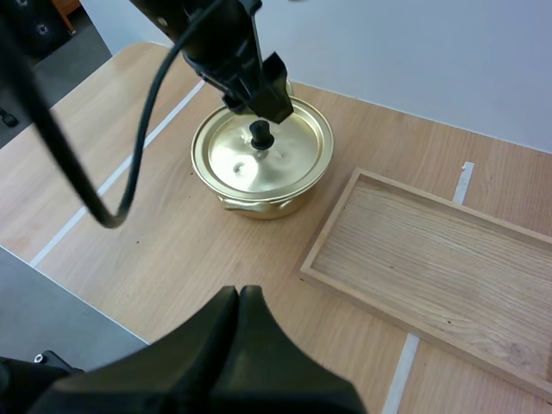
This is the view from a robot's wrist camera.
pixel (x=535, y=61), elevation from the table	117 millimeters
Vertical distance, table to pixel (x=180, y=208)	0 millimeters
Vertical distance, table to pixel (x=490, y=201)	0 millimeters
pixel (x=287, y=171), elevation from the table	71 millimeters
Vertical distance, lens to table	369 millimeters
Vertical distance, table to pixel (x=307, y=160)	70 millimeters
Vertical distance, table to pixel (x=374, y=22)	124 millimeters
